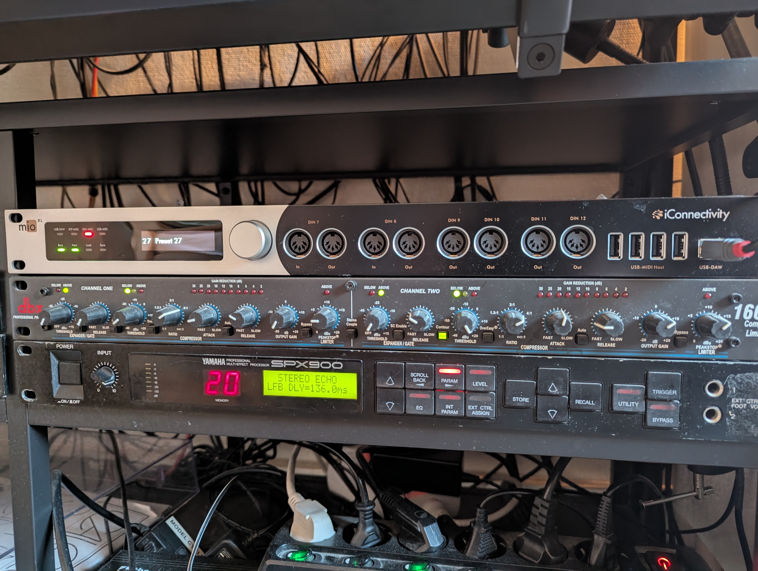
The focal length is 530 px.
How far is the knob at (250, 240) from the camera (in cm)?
32.5
